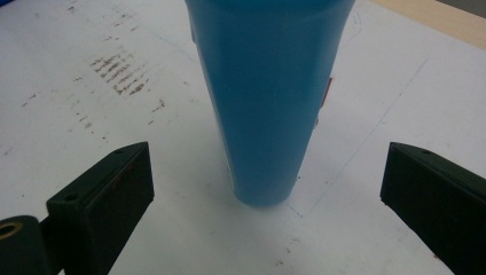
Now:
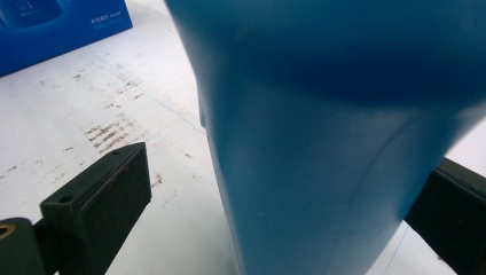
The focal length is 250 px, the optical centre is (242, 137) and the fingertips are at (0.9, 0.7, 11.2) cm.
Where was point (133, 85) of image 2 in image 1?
[128, 17]
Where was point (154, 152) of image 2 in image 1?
[155, 81]
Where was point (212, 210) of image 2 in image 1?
[208, 127]
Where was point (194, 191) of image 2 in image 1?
[193, 113]
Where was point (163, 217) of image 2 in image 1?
[168, 133]
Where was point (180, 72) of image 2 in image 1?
[172, 3]
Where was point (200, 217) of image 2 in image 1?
[198, 132]
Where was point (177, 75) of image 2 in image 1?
[169, 6]
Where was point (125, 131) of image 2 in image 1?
[127, 62]
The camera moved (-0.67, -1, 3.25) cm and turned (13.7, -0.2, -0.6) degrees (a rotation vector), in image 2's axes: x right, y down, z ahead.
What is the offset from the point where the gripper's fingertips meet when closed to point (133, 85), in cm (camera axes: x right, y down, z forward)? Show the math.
In image 1: (128, 17)
Lens distortion: small
Without the rotation = (128, 17) rotated by (-13.7, 0.2, 0.6) degrees = (139, 83)
Disparity in x = 139 − 133 = 6 px, too small to triangulate
Depth by eye ≈ 29.4 cm
Right of the camera = (x − centre x) × depth / focal length = (133 − 242) × 29.4 / 250 = -12.8 cm
Down from the camera = (y − centre y) × depth / focal length = (85 − 137) × 29.4 / 250 = -6.1 cm
Offset = (right, down, depth) − fingertips = (-12.8, -6.1, 29.4) − (0.9, 0.7, 11.2) = (-13.7, -6.8, 18.2) cm
Is that point where the fingertips would close? no
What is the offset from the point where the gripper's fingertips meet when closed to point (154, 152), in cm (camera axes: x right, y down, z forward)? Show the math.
In image 1: (155, 81)
Lens distortion: small, but the point shifts too little to triangulate reliably
Depth by eye ≈ 21.9 cm
Right of the camera = (x − centre x) × depth / focal length = (154 − 242) × 21.9 / 250 = -7.7 cm
Down from the camera = (y − centre y) × depth / focal length = (152 − 137) × 21.9 / 250 = 1.3 cm
Offset = (right, down, depth) − fingertips = (-7.7, 1.3, 21.9) − (0.9, 0.7, 11.2) = (-8.6, 0.6, 10.7) cm
Is that point where the fingertips would close? no
